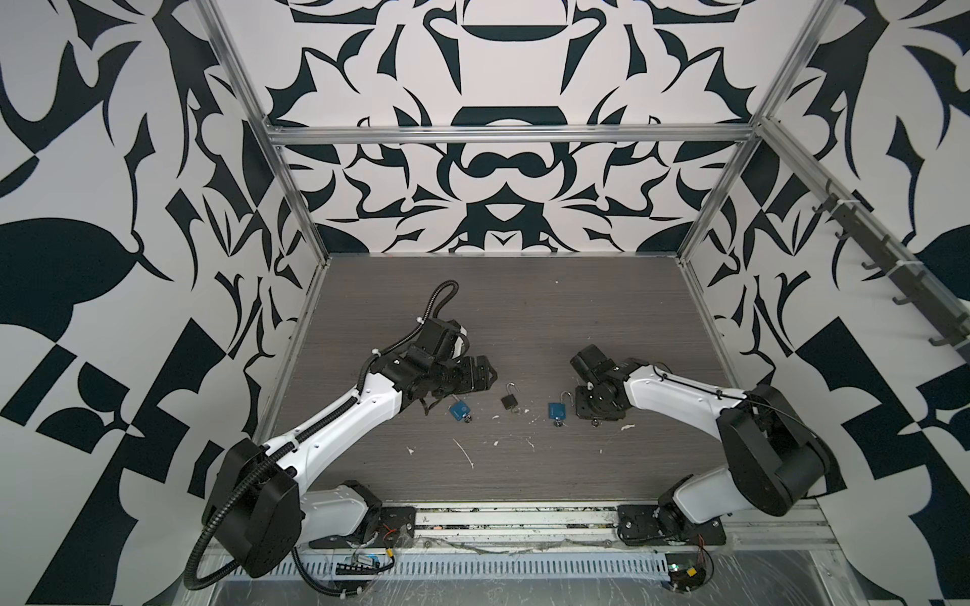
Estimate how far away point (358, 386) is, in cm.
53.3
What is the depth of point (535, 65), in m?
0.85
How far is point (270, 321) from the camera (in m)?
1.00
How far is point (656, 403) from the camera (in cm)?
60.2
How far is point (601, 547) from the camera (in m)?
0.73
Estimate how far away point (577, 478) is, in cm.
81.8
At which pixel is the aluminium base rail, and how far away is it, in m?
(806, 527), 0.771 m
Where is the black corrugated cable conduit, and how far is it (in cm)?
(441, 285), 66.0 cm
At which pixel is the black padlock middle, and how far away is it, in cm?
(509, 401), 92.6 cm
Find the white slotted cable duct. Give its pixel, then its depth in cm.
(603, 566), 72.1 cm
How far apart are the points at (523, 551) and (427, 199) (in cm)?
90.2
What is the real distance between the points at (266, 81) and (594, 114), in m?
0.77
